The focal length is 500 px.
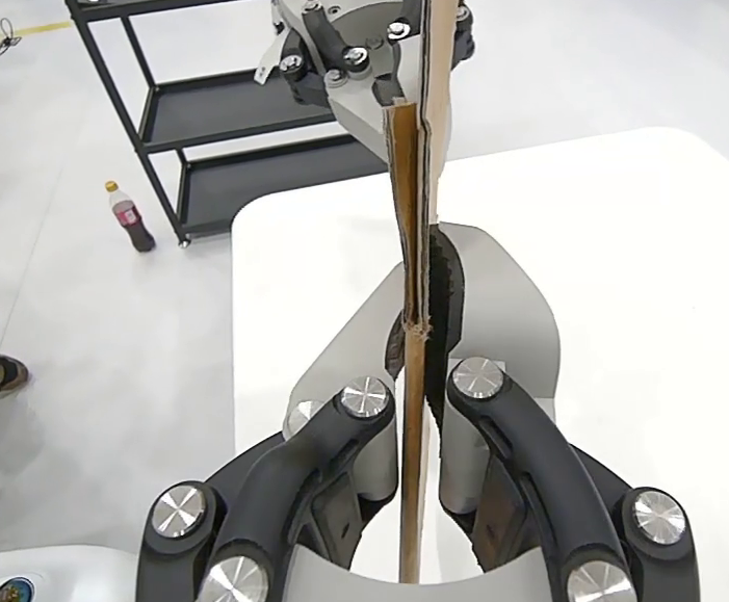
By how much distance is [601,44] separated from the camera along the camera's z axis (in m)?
2.28

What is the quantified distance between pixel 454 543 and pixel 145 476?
96.1 cm

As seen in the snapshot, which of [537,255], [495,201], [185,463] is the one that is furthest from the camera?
[185,463]

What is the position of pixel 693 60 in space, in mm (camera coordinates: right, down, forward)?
(1530, -1132, 2084)

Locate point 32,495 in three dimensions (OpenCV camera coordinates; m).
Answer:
(-0.671, 0.392, 1.117)

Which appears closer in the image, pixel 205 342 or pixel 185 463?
pixel 185 463

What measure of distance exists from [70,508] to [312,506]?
4.023 feet

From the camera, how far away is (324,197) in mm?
578

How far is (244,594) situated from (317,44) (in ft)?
0.67

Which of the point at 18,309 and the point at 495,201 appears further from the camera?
the point at 18,309

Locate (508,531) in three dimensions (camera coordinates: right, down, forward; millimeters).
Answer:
(21, 37, 78)

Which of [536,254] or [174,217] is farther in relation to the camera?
[174,217]

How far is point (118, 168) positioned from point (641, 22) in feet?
8.61

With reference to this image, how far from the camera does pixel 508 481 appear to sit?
0.255 ft

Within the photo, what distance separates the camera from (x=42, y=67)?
2575mm

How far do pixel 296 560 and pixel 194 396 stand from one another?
123.5 centimetres

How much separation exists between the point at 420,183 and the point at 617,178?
21.07 inches

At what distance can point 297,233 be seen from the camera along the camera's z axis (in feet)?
1.79

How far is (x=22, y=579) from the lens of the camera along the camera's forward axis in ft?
2.14

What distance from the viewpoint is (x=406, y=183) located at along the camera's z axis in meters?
0.09

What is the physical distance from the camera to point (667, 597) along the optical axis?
6.1cm

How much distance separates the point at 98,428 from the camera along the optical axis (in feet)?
3.94

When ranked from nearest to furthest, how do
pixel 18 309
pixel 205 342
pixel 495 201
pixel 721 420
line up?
pixel 721 420, pixel 495 201, pixel 205 342, pixel 18 309
